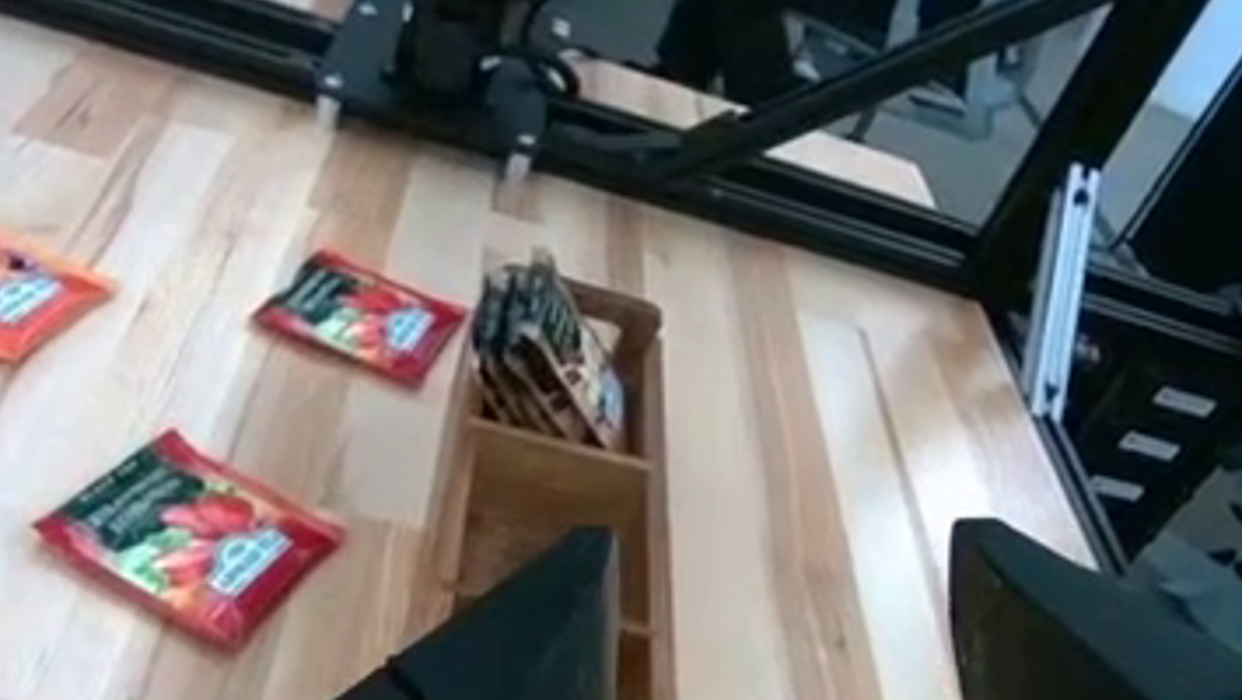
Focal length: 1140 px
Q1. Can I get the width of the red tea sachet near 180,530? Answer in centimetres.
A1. ~7.5cm

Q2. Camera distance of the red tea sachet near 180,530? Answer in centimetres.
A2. ~37.4cm

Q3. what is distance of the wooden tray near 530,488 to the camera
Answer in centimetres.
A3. ~40.9cm

